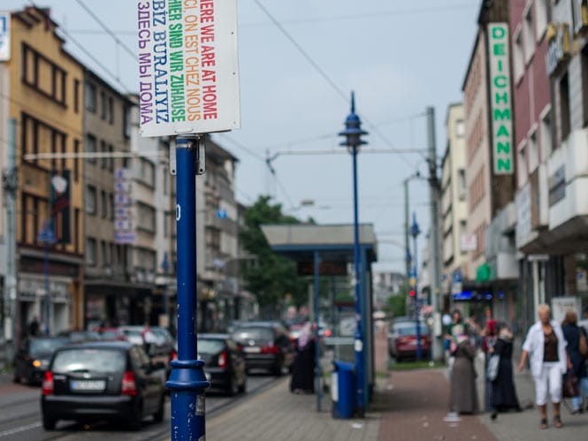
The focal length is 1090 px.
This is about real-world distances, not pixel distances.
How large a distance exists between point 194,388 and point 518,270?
3272 cm

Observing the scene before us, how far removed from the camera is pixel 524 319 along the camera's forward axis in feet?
119

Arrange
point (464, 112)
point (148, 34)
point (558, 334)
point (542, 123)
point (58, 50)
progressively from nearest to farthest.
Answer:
1. point (148, 34)
2. point (558, 334)
3. point (542, 123)
4. point (58, 50)
5. point (464, 112)

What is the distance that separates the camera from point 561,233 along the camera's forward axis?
69.2 feet

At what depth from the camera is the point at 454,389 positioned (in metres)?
19.9

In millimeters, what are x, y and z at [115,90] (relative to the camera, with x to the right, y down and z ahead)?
(-11065, -8055, 67312)

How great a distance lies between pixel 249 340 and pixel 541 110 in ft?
39.4

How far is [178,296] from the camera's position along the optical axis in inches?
252

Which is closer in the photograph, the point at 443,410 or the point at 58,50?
the point at 443,410

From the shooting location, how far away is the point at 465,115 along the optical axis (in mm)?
66811

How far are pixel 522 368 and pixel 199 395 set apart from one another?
1093 centimetres

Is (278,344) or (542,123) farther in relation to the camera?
(278,344)

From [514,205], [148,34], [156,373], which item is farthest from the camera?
[514,205]

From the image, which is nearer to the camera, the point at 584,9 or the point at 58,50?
the point at 584,9

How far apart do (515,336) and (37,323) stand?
18951mm

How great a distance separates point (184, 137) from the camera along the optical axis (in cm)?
647

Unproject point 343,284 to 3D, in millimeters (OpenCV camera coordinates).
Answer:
(1330, 1712, 29400)

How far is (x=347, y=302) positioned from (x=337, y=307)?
32 cm

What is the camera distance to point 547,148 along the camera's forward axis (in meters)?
30.1

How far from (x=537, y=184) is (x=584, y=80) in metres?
2.54

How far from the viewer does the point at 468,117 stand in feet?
211

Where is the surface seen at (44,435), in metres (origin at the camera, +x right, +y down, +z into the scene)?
(-3.87, 3.33, 16.82)

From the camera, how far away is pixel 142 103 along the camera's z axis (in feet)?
21.5
